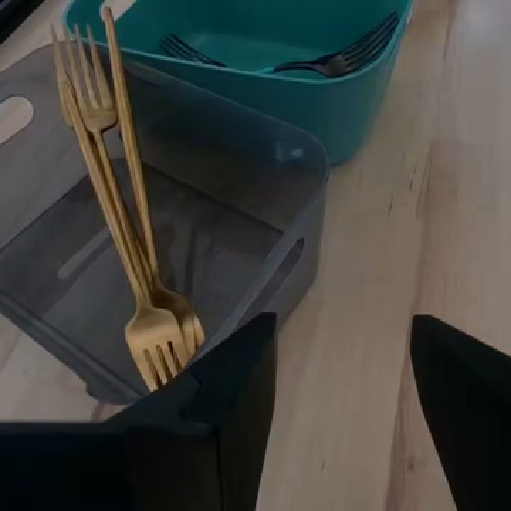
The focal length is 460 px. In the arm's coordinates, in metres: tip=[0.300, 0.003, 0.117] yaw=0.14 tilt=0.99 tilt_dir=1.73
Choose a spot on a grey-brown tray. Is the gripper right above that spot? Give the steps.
Grey-brown tray: at (22, 243)
Where the gripper would land: (342, 460)
Offset right in the picture ~ -0.188 m
Offset up in the picture ~ 0.122 m
Picture right, in the arm's axes = (cos(yaw), sin(yaw)) = (cos(0.14), sin(0.14)) = (0.990, 0.140)
Picture up, in the arm's axes = (-sin(yaw), cos(yaw)) = (-0.140, 0.990)
Move = offset right * picture right + offset up * picture up = -0.188 * (0.990, 0.140) + 0.122 * (-0.140, 0.990) = (-0.203, 0.094) m
Goal = tip + move = (0.300, 0.003) + (-0.203, 0.094) = (0.097, 0.097) m
Length of the move = sqrt((-0.203)**2 + 0.094**2) = 0.224 m
Lined up (within 0.02 m)? 0.224 >= 0.02, so no
